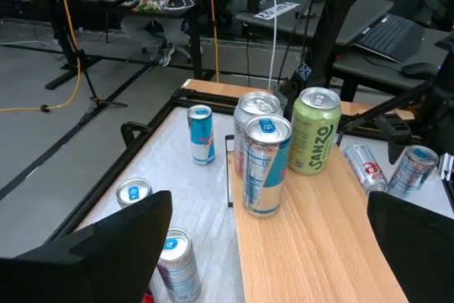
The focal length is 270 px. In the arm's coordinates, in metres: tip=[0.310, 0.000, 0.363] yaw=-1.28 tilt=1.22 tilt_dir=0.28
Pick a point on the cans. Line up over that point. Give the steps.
Cans: at (264, 164)
Going straight down, the gripper lands: below the picture
Error right in the picture ~ 0.018 m
Error up in the picture ~ 0.154 m
Picture right, in the arm's axes = (cos(yaw), sin(yaw)) = (cos(-1.28), sin(-1.28)) = (0.287, -0.958)
Picture up, in the arm's axes = (-sin(yaw), cos(yaw)) = (0.958, 0.287)
Move = error right * picture right + error up * picture up = 0.018 * (0.287, -0.958) + 0.154 * (0.958, 0.287) = (0.153, 0.027) m
New position = tip + move = (0.310, 0.000) + (0.153, 0.027) = (0.463, 0.027) m
Length of the move = sqrt(0.153**2 + 0.027**2) = 0.155 m
Lined up to begin with (within 0.02 m)? 0.155 >= 0.02, so no
